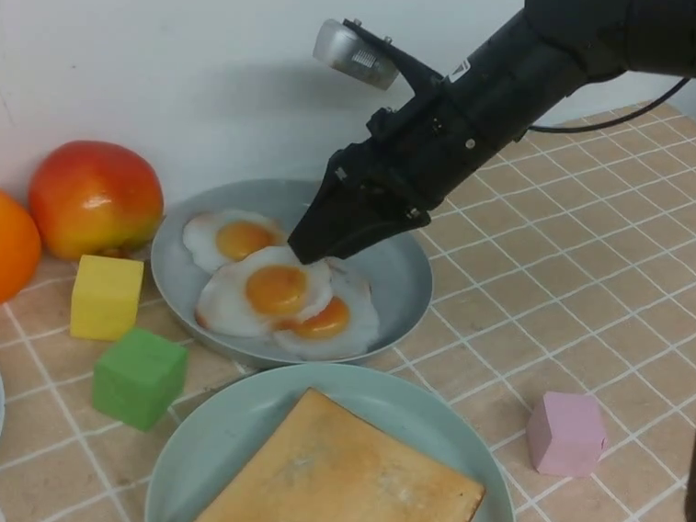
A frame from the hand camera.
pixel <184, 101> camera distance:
0.583 m
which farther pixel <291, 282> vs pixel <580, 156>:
Pixel <580, 156>
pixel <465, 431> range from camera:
0.484 m
